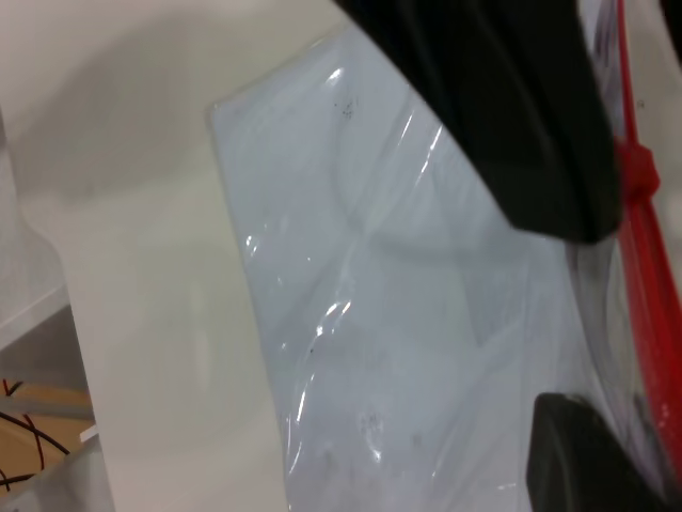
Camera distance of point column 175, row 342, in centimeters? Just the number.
35
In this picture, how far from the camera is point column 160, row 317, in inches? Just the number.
14
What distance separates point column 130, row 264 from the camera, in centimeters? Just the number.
38
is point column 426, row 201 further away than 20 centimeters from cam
yes
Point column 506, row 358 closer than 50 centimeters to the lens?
yes
